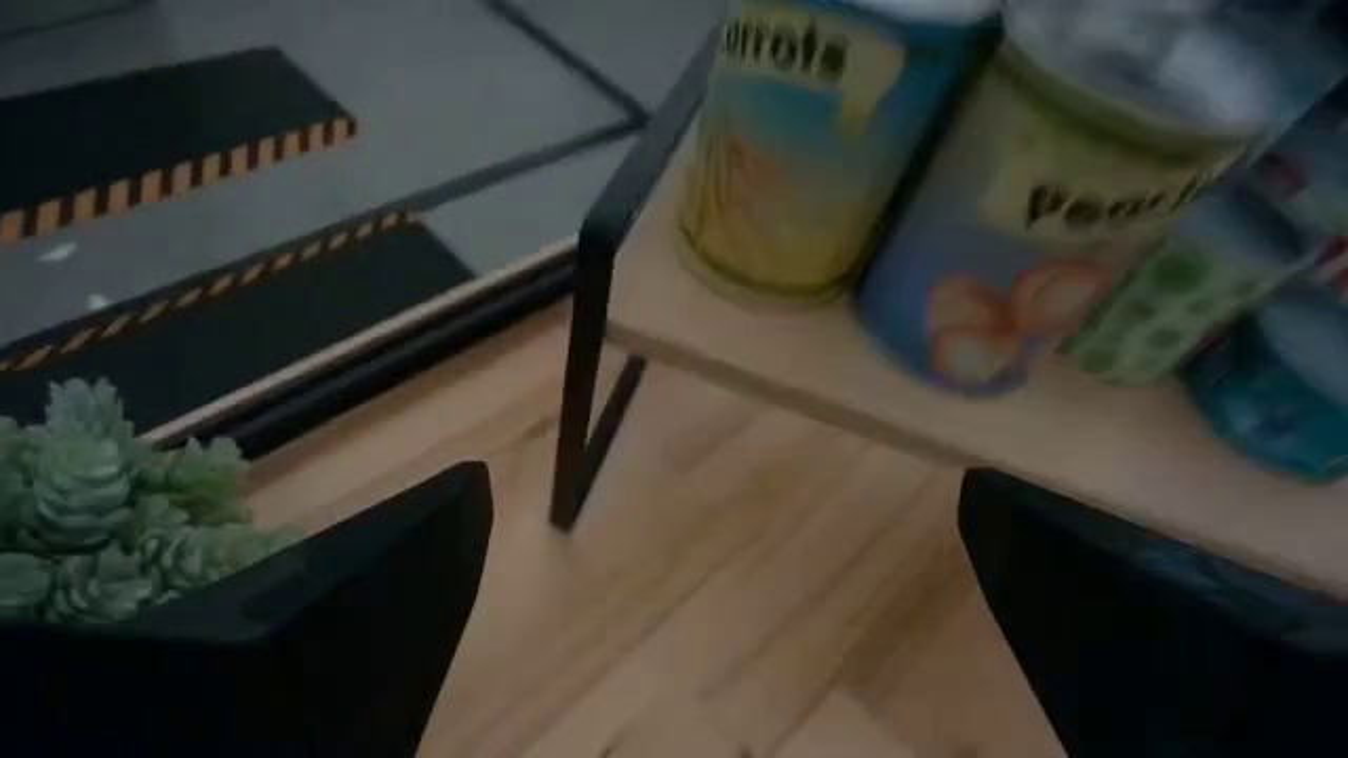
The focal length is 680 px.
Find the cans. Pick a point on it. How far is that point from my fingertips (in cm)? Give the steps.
Where the fingertips would meet: pixel (741, 504), depth ≈ 11.0 cm
Cans: pixel (845, 146), depth ≈ 17.0 cm
Ahead = object depth - fingertip depth = 17.0 - 11.0 = 6.0 cm
Right of the fingertips ≈ 3.2 cm
Down from the fingertips ≈ -7.9 cm
Straight-line distance = √(ahead² + right² + down²) = √(6.0² + 3.2² + (-7.9)²) = 10.4 cm
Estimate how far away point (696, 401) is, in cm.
38.6
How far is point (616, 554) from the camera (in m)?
0.321
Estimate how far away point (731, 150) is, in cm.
19.1
